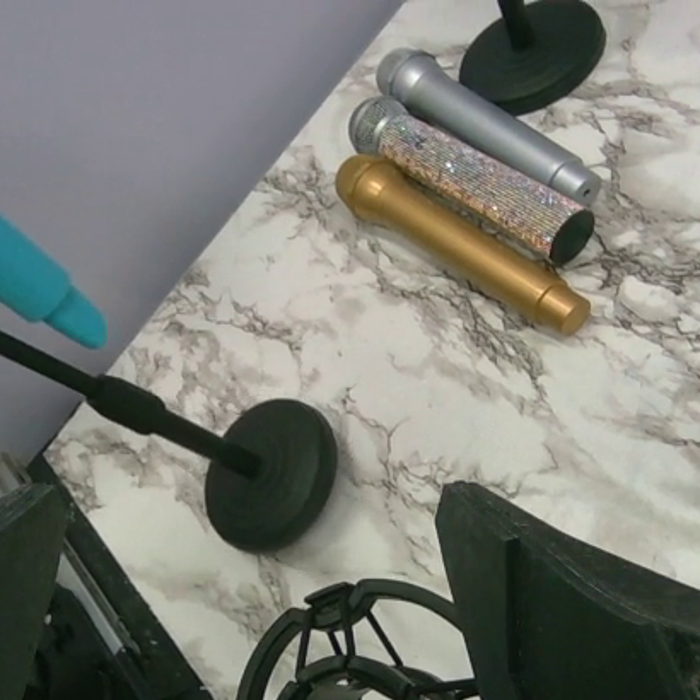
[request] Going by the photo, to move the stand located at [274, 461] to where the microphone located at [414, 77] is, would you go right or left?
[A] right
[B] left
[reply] A
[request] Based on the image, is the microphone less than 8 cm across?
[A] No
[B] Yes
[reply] B
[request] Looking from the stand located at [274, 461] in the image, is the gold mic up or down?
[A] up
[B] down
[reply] A
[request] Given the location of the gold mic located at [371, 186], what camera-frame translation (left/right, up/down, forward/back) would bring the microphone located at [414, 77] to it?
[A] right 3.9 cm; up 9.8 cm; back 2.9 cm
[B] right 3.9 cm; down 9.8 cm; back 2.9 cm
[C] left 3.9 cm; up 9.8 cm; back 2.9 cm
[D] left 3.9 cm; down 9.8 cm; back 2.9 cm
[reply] D
